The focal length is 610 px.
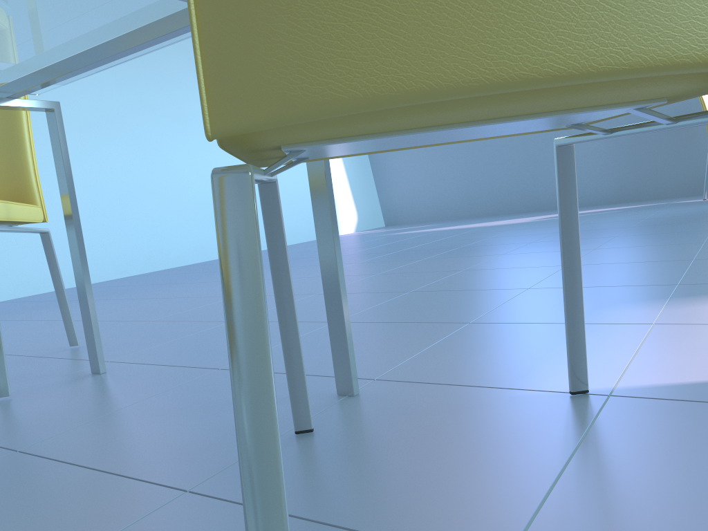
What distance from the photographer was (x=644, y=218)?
128 inches

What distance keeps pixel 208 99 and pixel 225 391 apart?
0.75 metres

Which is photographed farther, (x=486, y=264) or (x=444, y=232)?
(x=444, y=232)

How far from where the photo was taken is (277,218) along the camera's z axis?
0.73 metres

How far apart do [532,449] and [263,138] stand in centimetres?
46

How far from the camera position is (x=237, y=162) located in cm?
458

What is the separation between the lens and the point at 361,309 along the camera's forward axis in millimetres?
1626

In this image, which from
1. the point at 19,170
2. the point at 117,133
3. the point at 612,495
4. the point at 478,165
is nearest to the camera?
the point at 612,495

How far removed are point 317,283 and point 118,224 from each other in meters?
2.02

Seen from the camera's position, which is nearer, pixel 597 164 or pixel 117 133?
pixel 117 133

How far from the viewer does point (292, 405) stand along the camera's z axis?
77cm

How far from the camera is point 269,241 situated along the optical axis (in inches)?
29.0

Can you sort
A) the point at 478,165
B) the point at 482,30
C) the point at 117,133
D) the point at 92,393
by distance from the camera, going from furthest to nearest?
the point at 478,165 > the point at 117,133 > the point at 92,393 > the point at 482,30

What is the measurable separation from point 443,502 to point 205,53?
1.44 ft

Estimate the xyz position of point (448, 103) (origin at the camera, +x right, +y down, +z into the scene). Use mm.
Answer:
(57, -97, 368)

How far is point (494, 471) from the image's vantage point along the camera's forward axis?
0.62 meters

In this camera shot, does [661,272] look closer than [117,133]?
Yes

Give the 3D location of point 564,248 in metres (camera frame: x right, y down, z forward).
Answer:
(0.26, -0.02, 0.76)

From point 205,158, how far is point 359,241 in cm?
124

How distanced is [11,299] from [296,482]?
3.14 metres

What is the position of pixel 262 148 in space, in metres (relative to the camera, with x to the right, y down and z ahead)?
(-0.07, -0.08, 0.44)

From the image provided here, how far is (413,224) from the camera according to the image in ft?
19.0

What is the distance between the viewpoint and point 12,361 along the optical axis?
1.53 metres
